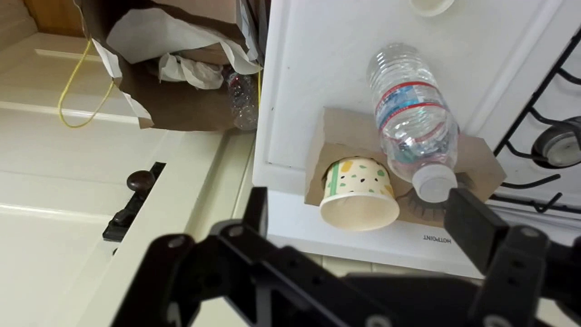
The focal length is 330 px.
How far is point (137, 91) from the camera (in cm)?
56.2
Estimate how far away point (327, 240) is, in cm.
50.9
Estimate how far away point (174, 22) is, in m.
0.55
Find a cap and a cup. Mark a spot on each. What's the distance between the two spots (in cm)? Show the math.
Cap: at (434, 177), depth ≈ 22.8 cm
Cup: at (360, 207), depth ≈ 41.3 cm
Difference across the image ≈ 4.6 cm
Depth difference = 41.3 - 22.8 = 18.5 cm
Straight-line distance = √(difference across the image² + depth difference²) = √(4.6² + 18.5²) = 19.1 cm
